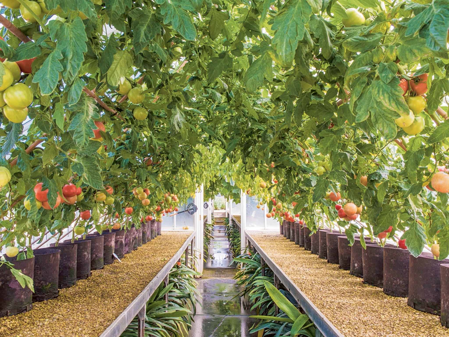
i need the depth for the green tomato @ (18, 96)
No need to be exact.
4 ft

i need the depth for the cluster of tomatoes @ (413, 104)
No need to be exact.
5 ft

i need the depth for the black plastic pot @ (45, 273)
No need to be exact.
10 ft

i need the depth for the tomato leaf @ (49, 72)
No need to be exact.
4 ft

i need the depth for pixel (442, 1)
No need to be exact.
4 ft

i need the depth for pixel (339, 59)
No need to be exact.
5 ft

